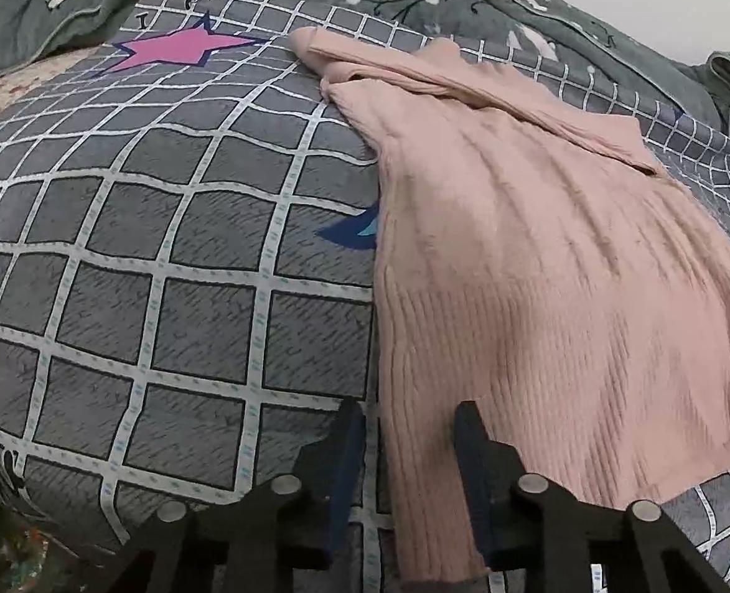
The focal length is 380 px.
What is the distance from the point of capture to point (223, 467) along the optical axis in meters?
0.102

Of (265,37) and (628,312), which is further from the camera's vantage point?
(265,37)

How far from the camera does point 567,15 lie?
0.464 meters

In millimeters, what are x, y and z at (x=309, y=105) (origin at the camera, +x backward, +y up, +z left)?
(-215, 118, 36)

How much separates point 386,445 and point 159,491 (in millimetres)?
73

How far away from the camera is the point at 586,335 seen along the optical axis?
129mm

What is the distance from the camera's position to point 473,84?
0.260 m

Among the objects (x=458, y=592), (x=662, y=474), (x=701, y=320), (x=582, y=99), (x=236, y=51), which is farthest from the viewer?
(x=582, y=99)

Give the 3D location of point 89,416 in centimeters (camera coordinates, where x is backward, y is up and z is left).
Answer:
(-9.9, -3.7, 9.3)

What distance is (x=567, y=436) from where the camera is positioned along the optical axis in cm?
11.2

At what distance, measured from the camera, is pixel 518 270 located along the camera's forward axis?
0.439 ft

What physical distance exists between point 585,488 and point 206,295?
151 mm

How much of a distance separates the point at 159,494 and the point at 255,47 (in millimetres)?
383

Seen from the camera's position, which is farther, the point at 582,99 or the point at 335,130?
the point at 582,99

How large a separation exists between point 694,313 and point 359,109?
0.224 meters

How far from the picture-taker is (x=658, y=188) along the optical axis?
0.261m

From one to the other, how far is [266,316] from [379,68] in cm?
21.7

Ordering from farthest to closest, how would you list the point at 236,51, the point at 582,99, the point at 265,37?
the point at 582,99 > the point at 265,37 > the point at 236,51

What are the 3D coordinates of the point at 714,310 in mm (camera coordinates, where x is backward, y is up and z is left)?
(-158, -5, -206)

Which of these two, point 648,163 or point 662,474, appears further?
point 648,163

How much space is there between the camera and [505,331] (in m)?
0.123

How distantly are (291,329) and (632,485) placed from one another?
0.145 metres

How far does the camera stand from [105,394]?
0.341ft
